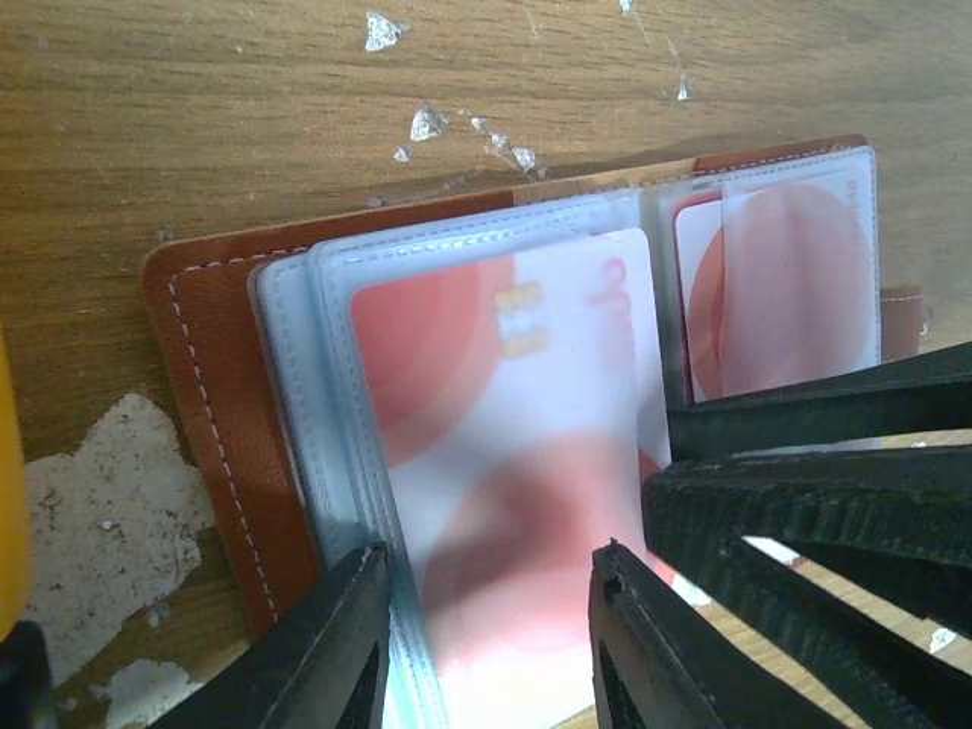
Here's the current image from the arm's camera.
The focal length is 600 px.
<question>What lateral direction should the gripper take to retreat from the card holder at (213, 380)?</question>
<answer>Right.</answer>
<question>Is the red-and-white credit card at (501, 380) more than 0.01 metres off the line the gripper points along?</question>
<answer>Yes.</answer>
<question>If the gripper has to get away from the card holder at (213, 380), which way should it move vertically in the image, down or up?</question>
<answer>Down.</answer>
